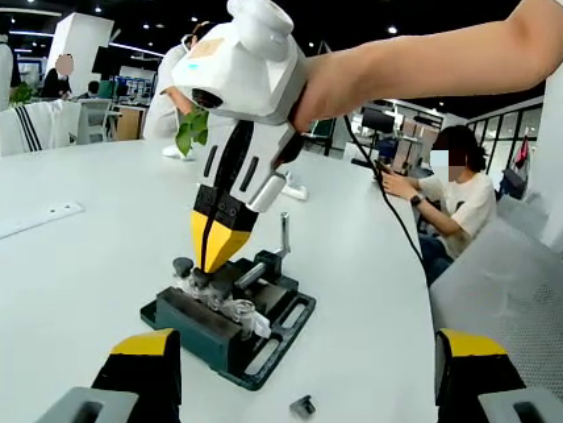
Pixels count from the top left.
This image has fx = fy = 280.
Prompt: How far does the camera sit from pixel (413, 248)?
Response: Estimated at 56.1 centimeters.

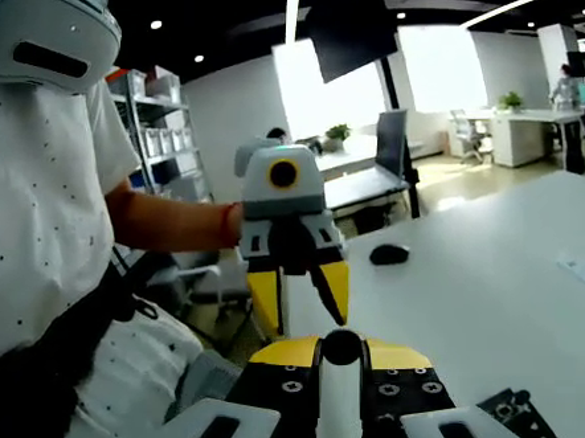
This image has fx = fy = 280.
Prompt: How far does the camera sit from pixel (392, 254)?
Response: Estimated at 64.8 centimeters.

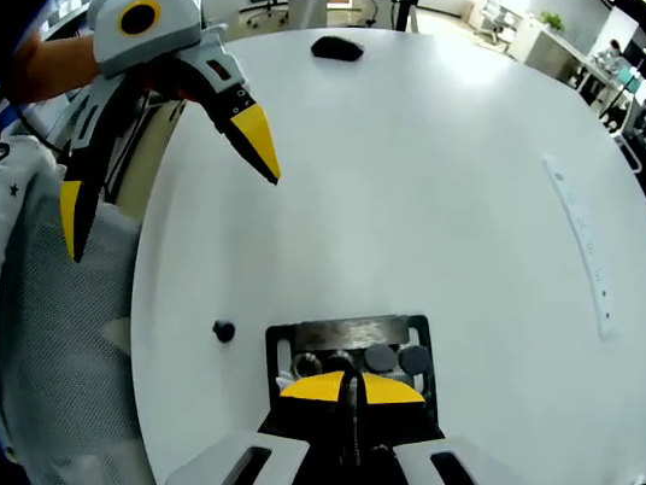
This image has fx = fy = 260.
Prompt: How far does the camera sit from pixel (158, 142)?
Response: Estimated at 128.8 centimeters.

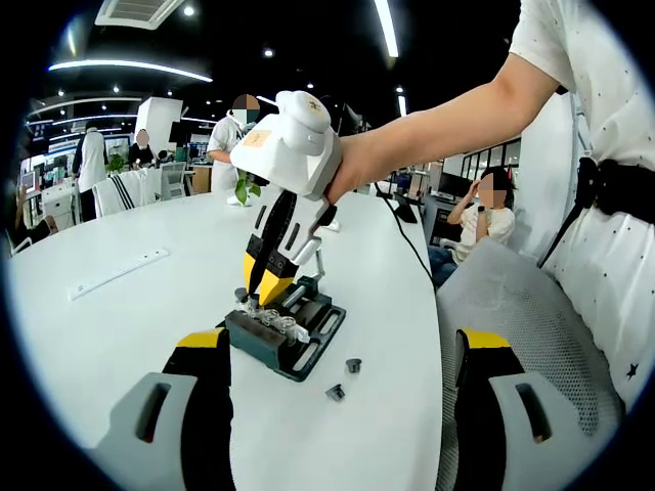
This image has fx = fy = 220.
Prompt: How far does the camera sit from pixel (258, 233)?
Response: Estimated at 21.6 centimeters.

